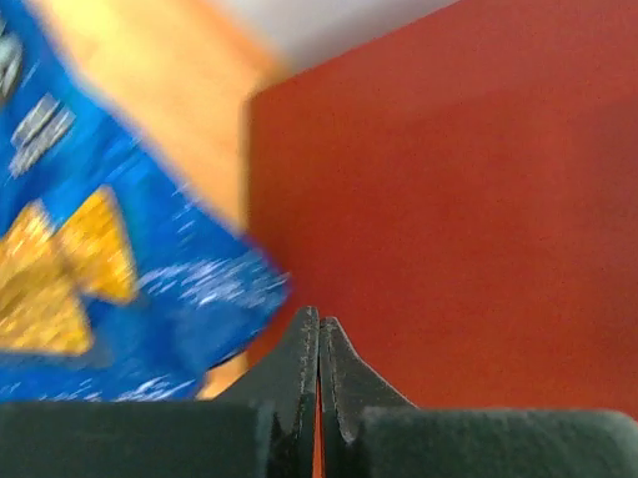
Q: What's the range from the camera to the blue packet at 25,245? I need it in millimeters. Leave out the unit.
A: 227
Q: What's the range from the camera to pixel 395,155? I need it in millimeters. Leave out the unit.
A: 238
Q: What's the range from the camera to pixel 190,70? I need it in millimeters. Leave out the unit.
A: 338
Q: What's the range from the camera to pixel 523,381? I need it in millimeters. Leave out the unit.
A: 177
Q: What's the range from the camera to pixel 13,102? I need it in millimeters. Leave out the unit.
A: 238
